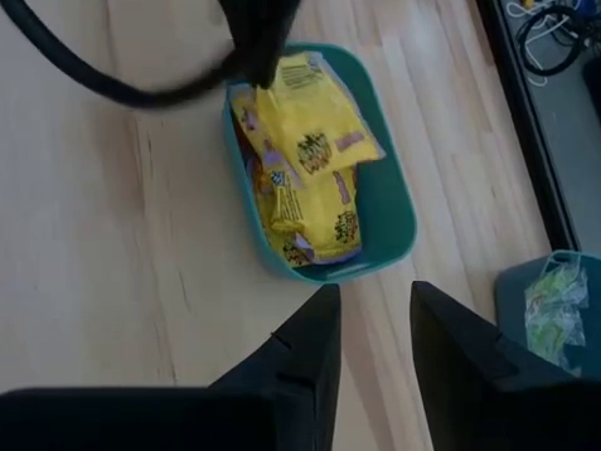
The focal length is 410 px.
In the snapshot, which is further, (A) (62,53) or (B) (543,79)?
(B) (543,79)

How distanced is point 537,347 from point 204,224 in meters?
0.285

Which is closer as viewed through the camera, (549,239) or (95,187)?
(95,187)

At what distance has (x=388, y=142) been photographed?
0.947 ft

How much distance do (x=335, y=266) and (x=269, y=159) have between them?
0.285 ft

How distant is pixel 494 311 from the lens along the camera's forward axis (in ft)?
1.203

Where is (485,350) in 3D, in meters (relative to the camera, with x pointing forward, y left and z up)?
(0.065, -0.030, -0.020)

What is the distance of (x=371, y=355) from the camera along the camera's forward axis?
1.006ft

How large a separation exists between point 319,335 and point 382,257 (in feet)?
0.699

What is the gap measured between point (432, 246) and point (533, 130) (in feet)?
0.638

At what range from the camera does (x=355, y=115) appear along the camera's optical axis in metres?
0.290

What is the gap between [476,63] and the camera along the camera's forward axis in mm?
435

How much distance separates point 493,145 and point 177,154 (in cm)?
31.6

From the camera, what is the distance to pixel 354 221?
11.68 inches

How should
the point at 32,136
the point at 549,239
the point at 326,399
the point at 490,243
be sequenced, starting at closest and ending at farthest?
1. the point at 326,399
2. the point at 32,136
3. the point at 490,243
4. the point at 549,239

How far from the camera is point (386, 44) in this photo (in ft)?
1.263

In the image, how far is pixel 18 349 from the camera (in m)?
0.226

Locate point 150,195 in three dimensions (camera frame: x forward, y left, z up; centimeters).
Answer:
(27.1, 9.6, 1.9)

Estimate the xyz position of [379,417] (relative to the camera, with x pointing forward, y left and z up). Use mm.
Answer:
(298, -59, -142)

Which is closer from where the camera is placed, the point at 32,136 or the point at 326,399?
the point at 326,399

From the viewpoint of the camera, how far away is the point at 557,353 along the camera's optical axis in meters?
0.336

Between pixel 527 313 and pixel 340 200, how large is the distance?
190mm

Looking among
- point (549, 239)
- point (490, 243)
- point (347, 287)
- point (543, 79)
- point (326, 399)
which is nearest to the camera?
point (326, 399)
